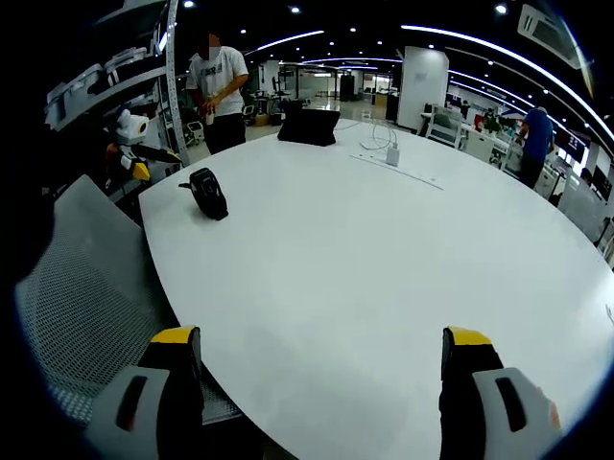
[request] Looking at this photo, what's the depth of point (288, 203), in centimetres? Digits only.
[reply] 39.0
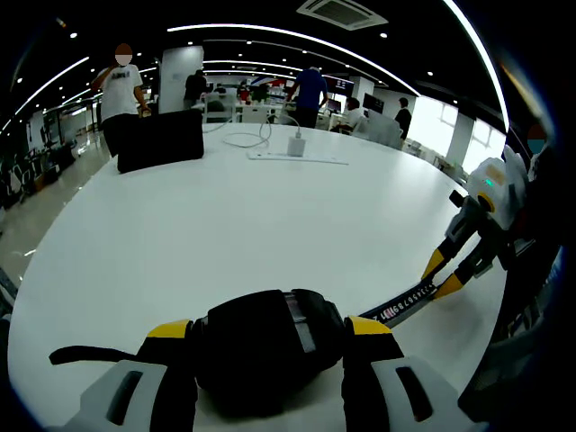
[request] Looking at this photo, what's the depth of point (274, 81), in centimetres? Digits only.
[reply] 488.0
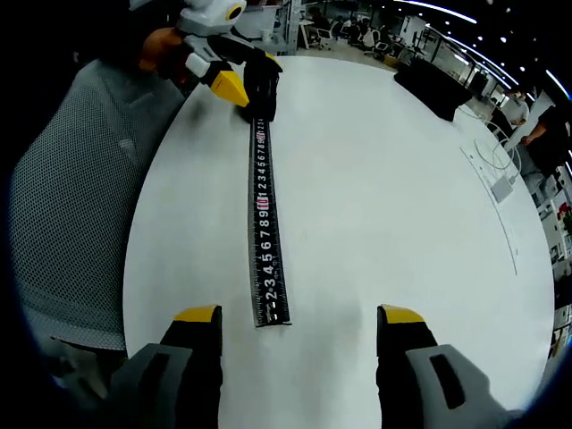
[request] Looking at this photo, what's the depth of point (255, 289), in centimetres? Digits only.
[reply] 13.2
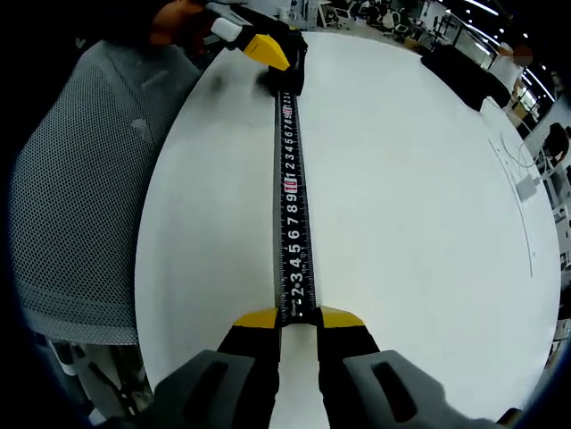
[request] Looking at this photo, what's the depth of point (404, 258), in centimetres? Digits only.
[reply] 13.6
